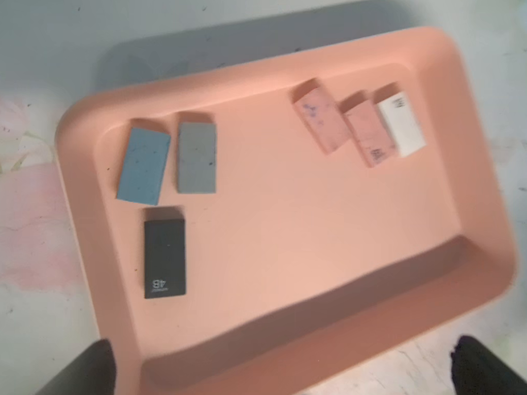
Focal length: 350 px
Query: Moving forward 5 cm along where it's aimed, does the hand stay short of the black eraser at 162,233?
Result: Yes.
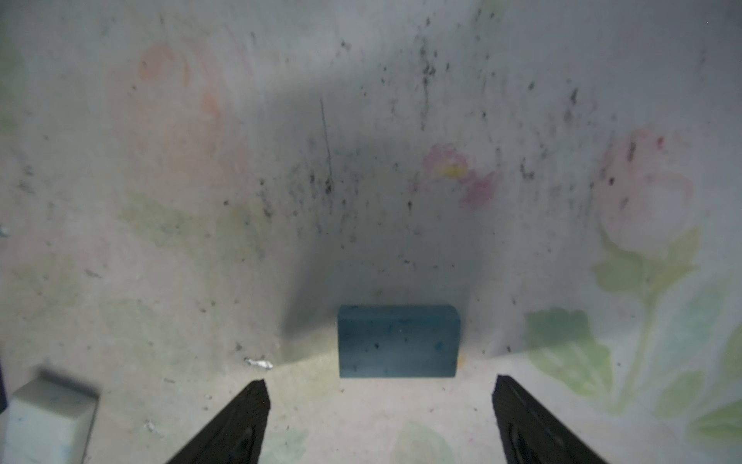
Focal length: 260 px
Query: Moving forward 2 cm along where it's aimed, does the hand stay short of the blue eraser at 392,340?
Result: No.
